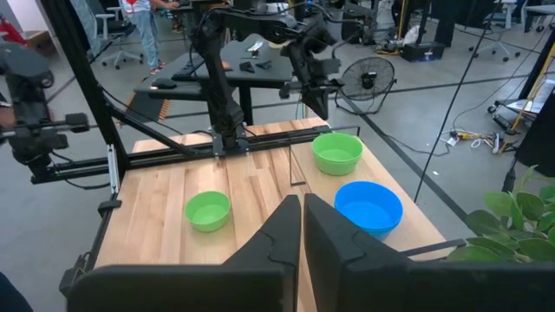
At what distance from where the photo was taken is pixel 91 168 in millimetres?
912

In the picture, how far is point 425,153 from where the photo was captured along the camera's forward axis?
2316 mm

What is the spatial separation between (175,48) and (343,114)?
3.14m

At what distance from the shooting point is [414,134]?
100.53 inches

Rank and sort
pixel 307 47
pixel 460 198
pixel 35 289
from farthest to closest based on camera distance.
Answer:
pixel 460 198, pixel 35 289, pixel 307 47

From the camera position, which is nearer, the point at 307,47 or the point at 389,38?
the point at 307,47

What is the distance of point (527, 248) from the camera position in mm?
235

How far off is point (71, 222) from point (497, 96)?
420.9 cm

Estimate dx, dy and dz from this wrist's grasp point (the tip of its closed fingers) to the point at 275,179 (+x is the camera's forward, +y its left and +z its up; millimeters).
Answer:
(767, 10, -51)

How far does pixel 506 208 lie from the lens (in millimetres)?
282

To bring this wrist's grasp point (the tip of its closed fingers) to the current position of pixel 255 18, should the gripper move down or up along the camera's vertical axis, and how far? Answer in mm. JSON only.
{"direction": "up", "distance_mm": 360}

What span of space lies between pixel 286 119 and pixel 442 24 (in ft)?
10.54

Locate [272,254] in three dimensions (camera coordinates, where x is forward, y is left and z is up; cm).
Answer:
(6.2, 0.1, -2.1)

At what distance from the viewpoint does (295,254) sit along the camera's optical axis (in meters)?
0.06

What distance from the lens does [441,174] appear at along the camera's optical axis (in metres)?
2.13

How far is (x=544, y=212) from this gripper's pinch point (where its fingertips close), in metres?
0.28

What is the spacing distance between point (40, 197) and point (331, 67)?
7.915ft

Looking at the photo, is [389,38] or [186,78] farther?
[389,38]

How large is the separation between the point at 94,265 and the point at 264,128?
0.71 m

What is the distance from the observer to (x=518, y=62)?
3850 millimetres

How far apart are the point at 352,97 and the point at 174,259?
266.0 cm

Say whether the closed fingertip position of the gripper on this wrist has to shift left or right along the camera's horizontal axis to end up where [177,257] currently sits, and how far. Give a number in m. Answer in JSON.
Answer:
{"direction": "left", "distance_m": 0.240}

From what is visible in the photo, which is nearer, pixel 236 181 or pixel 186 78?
pixel 236 181

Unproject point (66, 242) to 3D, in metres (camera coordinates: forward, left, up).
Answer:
(1.741, 1.307, -0.531)

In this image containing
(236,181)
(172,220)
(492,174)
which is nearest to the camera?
(172,220)

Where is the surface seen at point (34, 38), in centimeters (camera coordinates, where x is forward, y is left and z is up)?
(416.5, 360.0, 177.9)

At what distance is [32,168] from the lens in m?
0.86
